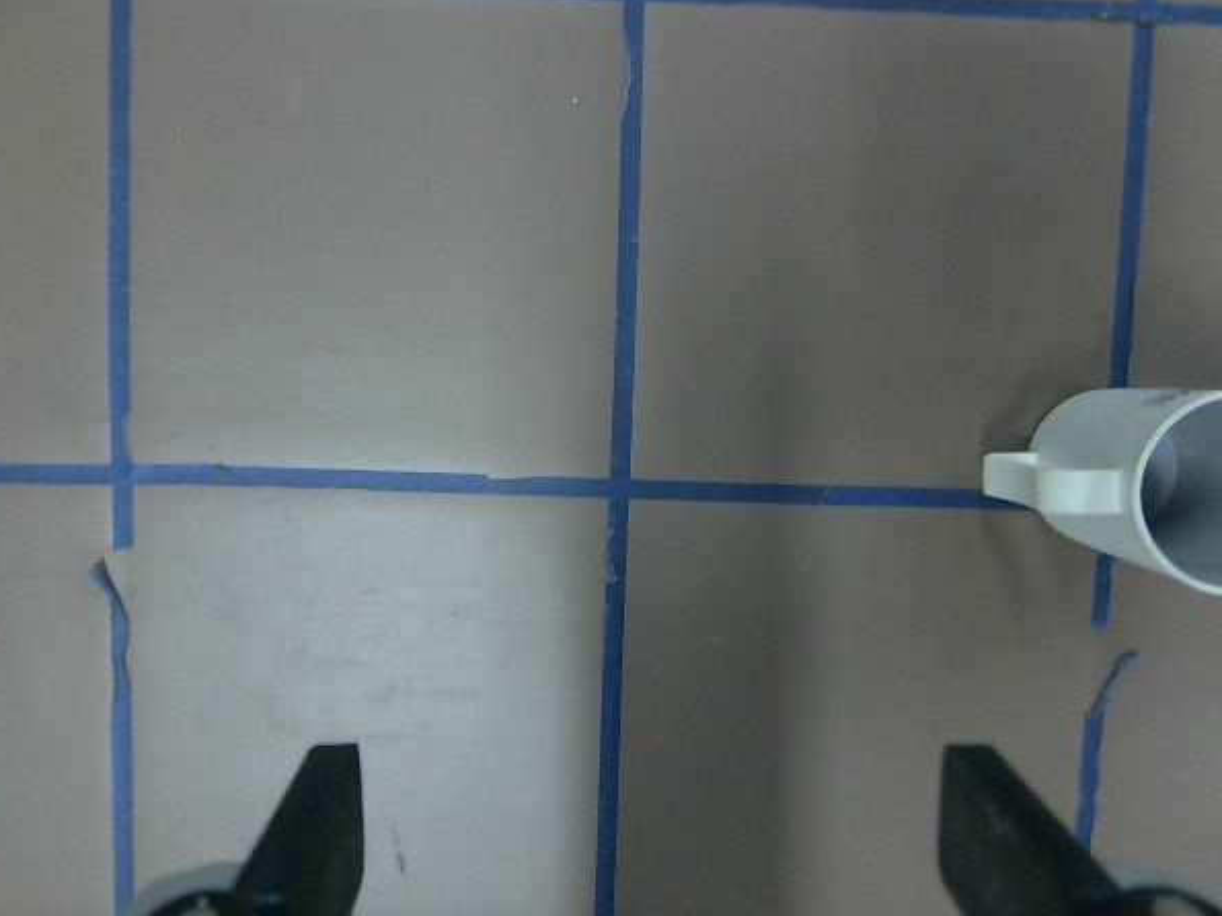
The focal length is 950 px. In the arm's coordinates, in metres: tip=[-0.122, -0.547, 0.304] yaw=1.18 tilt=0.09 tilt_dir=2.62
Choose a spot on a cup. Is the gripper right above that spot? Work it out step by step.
Cup: at (1120, 469)
Going straight down, the gripper lands at: (594, 530)
Gap right in the picture ≈ 0.208 m
Gap up in the picture ≈ 0.031 m
Picture right, in the arm's axes = (cos(yaw), sin(yaw)) = (cos(1.18), sin(1.18)) = (0.381, 0.925)
Picture up, in the arm's axes = (-sin(yaw), cos(yaw)) = (-0.925, 0.381)
Move = gap right × picture right + gap up × picture up = 0.208 × (0.381, 0.925) + 0.031 × (-0.925, 0.381) = (0.051, 0.204) m
Target = tip + move = (-0.122, -0.547) + (0.051, 0.204) = (-0.071, -0.343) m
Length of the move = √(0.051² + 0.204²) = 0.210 m
Lined up (within 0.02 m)? 0.210 ≥ 0.02, so no
